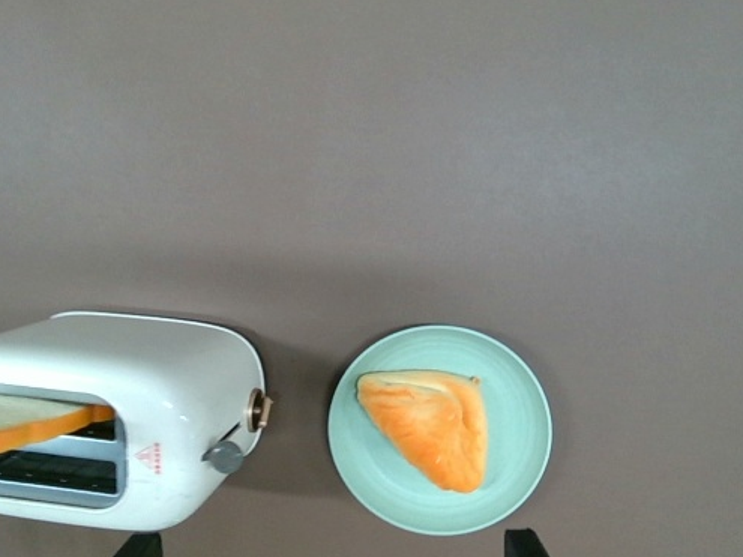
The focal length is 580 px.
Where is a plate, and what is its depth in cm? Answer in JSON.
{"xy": [391, 488], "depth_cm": 54.9}
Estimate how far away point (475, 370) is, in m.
0.520
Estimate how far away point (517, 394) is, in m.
0.516
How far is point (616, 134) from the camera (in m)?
0.477
